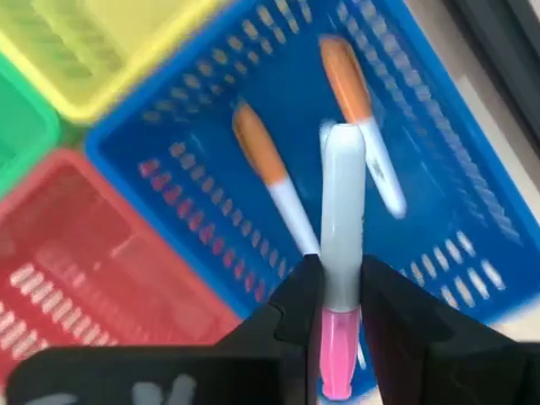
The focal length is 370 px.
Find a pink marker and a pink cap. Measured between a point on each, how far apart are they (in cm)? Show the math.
Pink marker: at (342, 138), depth ≈ 9.0 cm
Pink cap: at (340, 322), depth ≈ 10.3 cm
Offset in the image plane ≈ 5.0 cm
Depth offset = 10.3 - 9.0 = 1.3 cm
Distance = √(offset in the image plane² + depth offset²) = √(5.0² + 1.3²) = 5.2 cm
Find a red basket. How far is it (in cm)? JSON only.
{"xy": [64, 276], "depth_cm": 20.6}
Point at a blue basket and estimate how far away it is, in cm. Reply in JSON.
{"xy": [467, 245], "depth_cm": 18.0}
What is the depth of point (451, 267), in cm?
17.7
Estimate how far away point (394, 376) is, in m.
0.076
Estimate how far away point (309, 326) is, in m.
0.065
